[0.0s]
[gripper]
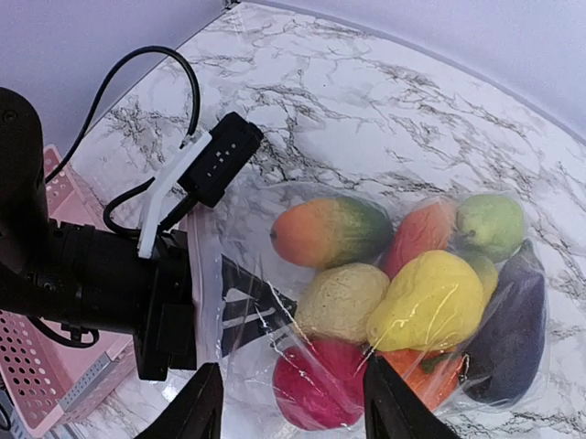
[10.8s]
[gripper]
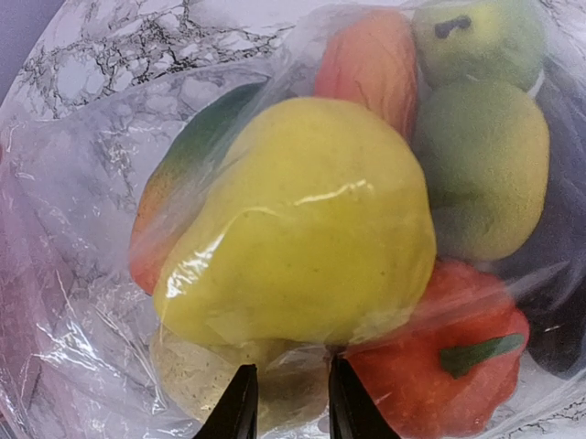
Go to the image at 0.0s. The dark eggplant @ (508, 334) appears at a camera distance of 182 mm.
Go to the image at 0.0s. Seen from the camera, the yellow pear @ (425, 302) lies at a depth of 185 mm.
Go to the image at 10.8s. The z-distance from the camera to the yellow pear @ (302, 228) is 73 mm.
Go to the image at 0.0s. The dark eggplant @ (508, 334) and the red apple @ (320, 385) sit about 144 mm from each other.
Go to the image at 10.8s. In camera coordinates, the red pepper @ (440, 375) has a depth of 92 mm.
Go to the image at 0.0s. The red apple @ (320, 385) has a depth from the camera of 194 mm.
